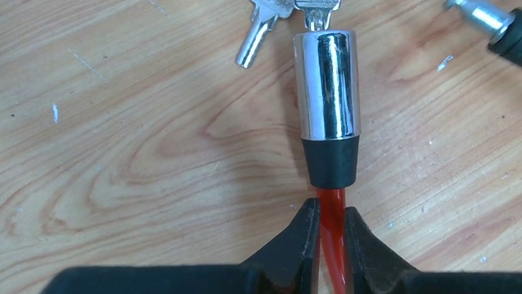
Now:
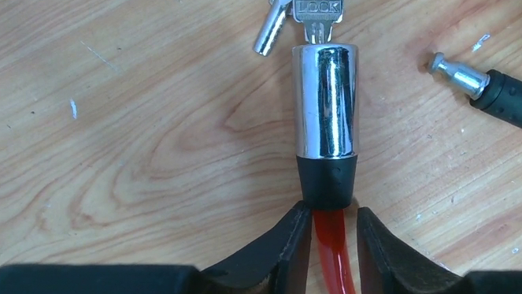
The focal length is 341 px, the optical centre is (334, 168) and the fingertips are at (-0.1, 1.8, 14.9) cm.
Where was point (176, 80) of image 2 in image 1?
[159, 88]
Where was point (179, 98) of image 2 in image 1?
[162, 106]
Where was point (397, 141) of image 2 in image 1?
[369, 152]
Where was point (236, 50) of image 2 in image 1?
[218, 62]
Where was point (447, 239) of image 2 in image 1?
[418, 247]
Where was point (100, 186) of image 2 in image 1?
[76, 190]
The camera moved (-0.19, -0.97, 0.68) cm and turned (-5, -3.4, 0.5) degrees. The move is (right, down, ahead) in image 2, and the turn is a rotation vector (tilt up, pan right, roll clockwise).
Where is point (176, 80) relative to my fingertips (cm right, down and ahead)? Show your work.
Match in image 1: (159, 88)
Lens distortion: small
Corrected for the turn = (159, 88) rotated by (5, 3.4, -0.5) degrees = (179, 60)
Shift in y = 60 - 80 = -20 px
Pixels from centre = 60 - 168 = -108 px
Depth = (focal length * move down - pixels from centre * move ahead) / shift = (341 * (-0.97) - (-108) * 0.68) / (-20) = (-330.77 - (-73.44)) / (-20) = -257.33 / (-20) = 12.9 cm
Right of the camera = (x - centre x) * depth / focal length = (176 - 334) * 12.9 / 341 = -6.0 cm
Down from the camera = (y - centre y) * depth / focal length = (80 - 168) * 12.9 / 341 = -3.3 cm
From the fingertips = (right, down, depth) - fingertips = (-6.0, -3.3, 12.9) - (-0.1, 1.8, 14.9) = (-5.9, -5.1, -2.0) cm
Between the fingers? no
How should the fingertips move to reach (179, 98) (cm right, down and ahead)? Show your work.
Match in image 1: (162, 106)
Lens distortion: small
Corrected for the turn = (162, 106) rotated by (5, 3.4, -0.5) degrees = (183, 78)
Shift in y = 78 - 98 = -20 px
Pixels from centre = 78 - 168 = -90 px
Depth = (focal length * move down - pixels from centre * move ahead) / shift = (341 * (-0.97) - (-90) * 0.68) / (-20) = (-330.77 - (-61.2)) / (-20) = -269.57 / (-20) = 13.5 cm
Right of the camera = (x - centre x) * depth / focal length = (179 - 334) * 13.5 / 341 = -6.1 cm
Down from the camera = (y - centre y) * depth / focal length = (98 - 168) * 13.5 / 341 = -2.8 cm
From the fingertips = (right, down, depth) - fingertips = (-6.1, -2.8, 13.5) - (-0.1, 1.8, 14.9) = (-6.0, -4.6, -1.4) cm
Between the fingers? no
